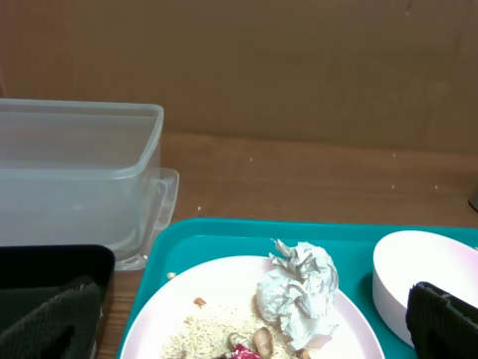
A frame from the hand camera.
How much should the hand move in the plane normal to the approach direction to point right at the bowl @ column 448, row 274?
The sideways and vertical offset from the gripper's axis to the bowl @ column 448, row 274 is 189 mm to the right and 147 mm down.
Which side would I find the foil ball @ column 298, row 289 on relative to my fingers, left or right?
Right, judging by the image.
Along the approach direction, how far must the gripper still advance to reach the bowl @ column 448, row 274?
Approximately 170 mm.
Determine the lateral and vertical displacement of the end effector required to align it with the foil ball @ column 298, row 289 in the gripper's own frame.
It's 34 mm to the right and 110 mm down in the gripper's frame.
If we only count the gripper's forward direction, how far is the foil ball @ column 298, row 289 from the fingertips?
114 mm.
